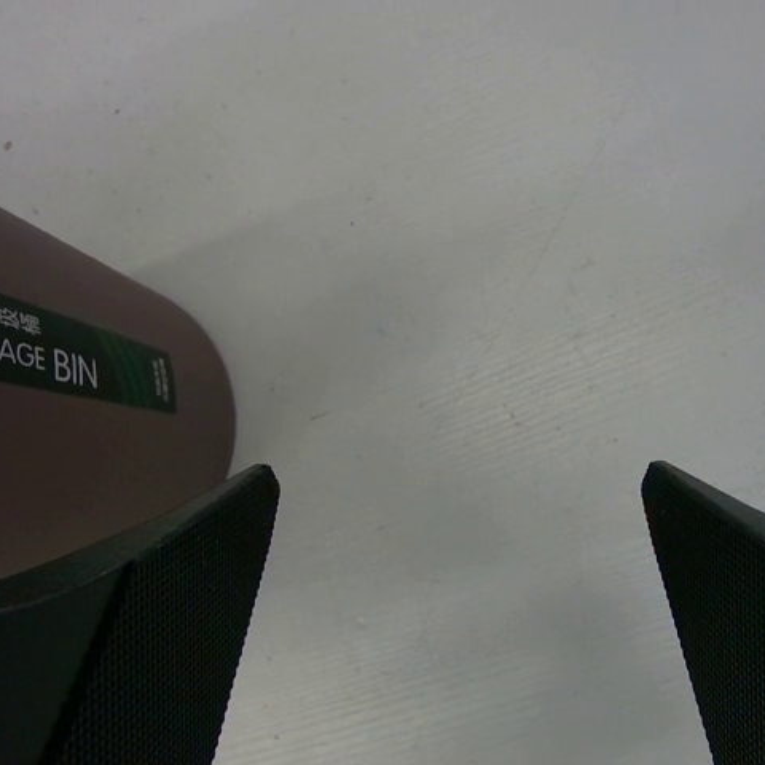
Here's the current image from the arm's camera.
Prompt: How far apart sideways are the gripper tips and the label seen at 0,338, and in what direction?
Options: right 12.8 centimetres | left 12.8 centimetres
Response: left 12.8 centimetres

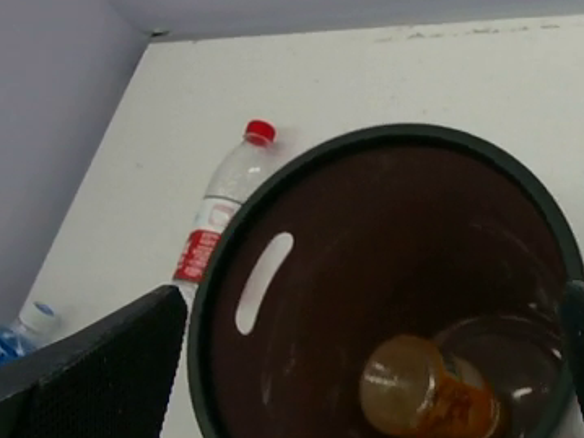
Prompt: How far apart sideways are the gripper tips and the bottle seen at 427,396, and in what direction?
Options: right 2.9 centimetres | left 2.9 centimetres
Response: right 2.9 centimetres

